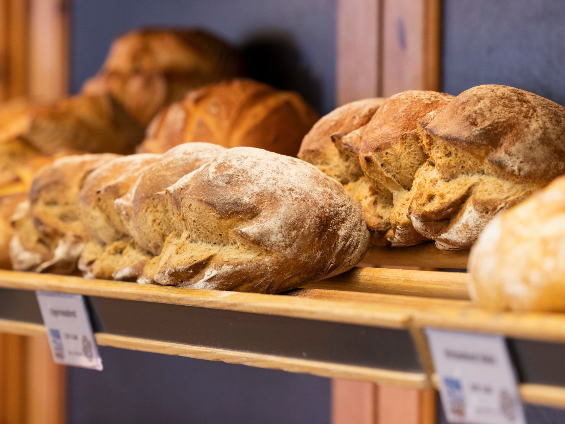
need width of the bread loaf located at (256,225)
Measure in centimetres. A rough figure will do.
12
Could you tell me how far apart the bread on shelf located at (233,119) and the bread loaf located at (256,225) really are, in centimetres? A rough figure will do.
28
From the camera's point of view, is the bread on shelf located at (233,119) or the bread loaf located at (256,225) farther away?
bread on shelf
Figure out the length of the price label card located at (69,329). Measure in centimetres. A rough figure will do.
8
